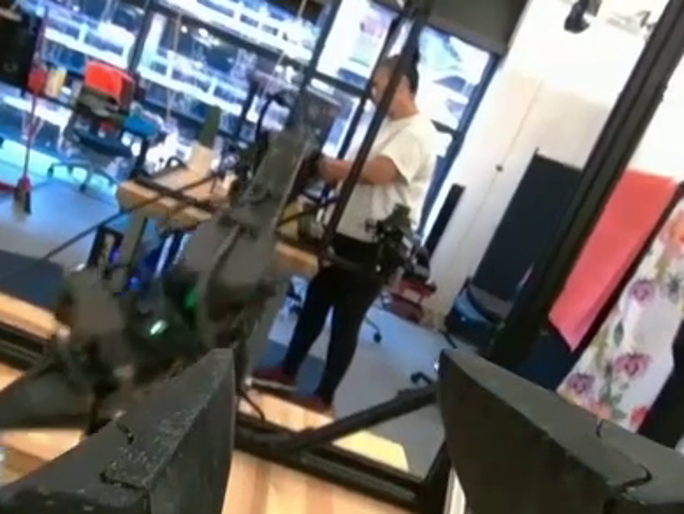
The spot at 616,328 appears at a camera distance of 3.95 m.
The spot at 296,66 appears at a camera distance of 4.89 m.
The spot at 199,330 appears at a camera distance of 0.42 m.
The spot at 155,104 appears at a camera distance of 4.70 m.
The spot at 523,46 appears at a camera distance of 5.50 m.
